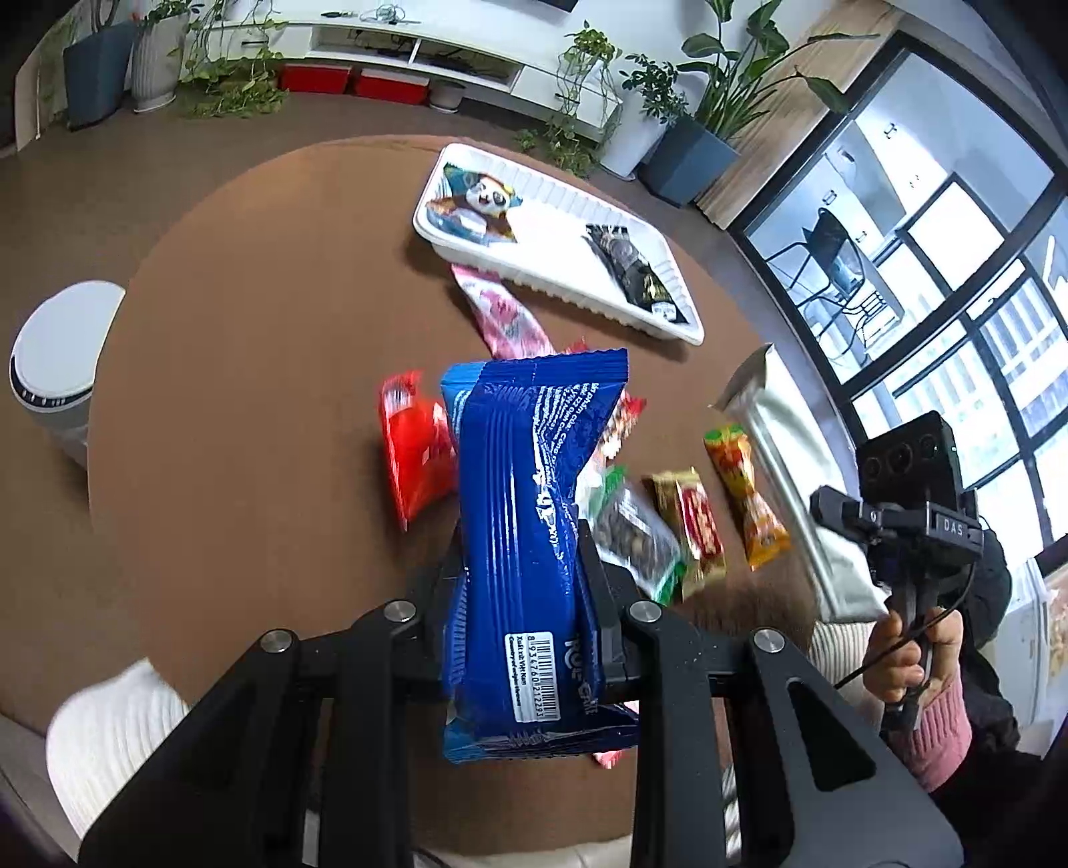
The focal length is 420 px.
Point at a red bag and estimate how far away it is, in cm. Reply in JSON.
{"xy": [420, 456], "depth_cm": 18.3}
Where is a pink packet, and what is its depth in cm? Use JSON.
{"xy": [509, 330], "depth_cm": 27.5}
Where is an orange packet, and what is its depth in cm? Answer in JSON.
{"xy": [728, 447], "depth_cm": 30.2}
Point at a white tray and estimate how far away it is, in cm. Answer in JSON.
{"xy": [551, 257], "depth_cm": 36.4}
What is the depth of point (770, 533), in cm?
26.6
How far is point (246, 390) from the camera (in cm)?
19.0
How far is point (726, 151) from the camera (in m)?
1.859
